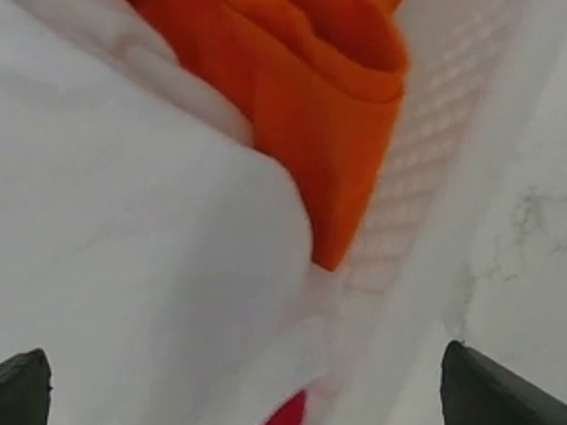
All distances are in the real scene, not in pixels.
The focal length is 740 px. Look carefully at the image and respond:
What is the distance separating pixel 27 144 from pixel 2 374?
11.8 centimetres

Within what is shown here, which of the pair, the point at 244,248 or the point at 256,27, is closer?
the point at 244,248

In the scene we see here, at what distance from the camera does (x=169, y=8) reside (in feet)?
0.989

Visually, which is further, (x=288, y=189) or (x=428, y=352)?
(x=428, y=352)

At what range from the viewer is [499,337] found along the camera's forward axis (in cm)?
29.2

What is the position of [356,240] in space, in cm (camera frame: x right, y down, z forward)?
(2.3, 0.9, 23.8)

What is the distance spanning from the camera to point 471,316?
0.965 ft

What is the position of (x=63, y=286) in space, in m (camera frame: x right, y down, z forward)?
(-0.066, 0.022, 0.218)

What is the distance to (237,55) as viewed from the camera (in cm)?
28.0

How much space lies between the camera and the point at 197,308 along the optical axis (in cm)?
20.8

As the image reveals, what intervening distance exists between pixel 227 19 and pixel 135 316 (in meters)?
0.112

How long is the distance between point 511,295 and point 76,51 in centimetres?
18.6

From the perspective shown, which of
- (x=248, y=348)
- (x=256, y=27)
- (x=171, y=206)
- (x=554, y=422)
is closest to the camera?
(x=554, y=422)

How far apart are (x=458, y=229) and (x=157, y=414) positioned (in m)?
0.096

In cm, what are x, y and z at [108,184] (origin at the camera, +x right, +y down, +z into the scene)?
(-5.3, -0.8, 22.2)

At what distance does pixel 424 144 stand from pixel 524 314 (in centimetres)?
10.6

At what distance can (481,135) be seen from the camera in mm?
200

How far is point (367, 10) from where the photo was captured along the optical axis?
0.224 metres

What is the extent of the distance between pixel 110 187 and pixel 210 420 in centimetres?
7.6

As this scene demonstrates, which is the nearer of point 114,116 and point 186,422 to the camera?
point 186,422

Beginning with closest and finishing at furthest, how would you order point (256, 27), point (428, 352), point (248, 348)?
point (248, 348), point (256, 27), point (428, 352)

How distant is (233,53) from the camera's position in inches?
11.06

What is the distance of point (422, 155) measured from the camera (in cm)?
22.2
